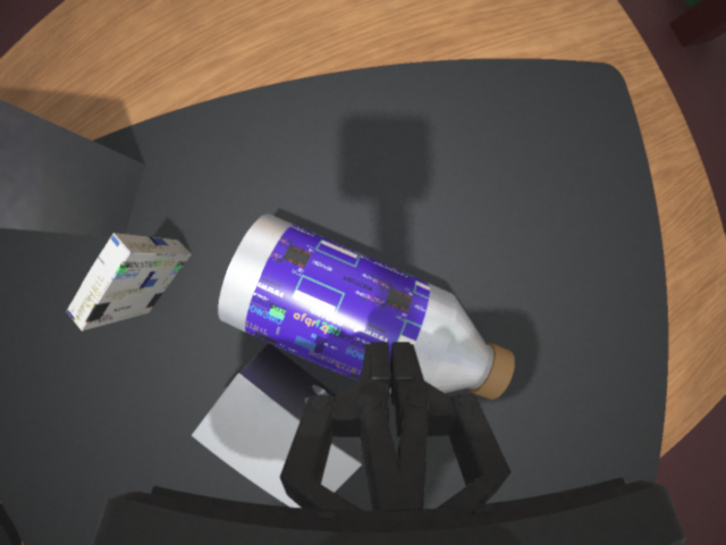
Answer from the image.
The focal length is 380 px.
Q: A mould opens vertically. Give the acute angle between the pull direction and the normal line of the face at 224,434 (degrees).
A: 0°.
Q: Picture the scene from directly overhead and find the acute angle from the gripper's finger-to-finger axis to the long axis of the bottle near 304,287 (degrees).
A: 23°.
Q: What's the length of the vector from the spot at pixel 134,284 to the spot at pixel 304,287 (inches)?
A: 3.8 in.
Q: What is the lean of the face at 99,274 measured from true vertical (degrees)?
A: 90°.
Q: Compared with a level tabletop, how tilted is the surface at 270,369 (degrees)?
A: 90°.
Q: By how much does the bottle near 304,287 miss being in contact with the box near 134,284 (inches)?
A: 1.8 in.
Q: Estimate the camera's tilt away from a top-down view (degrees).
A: 3°.
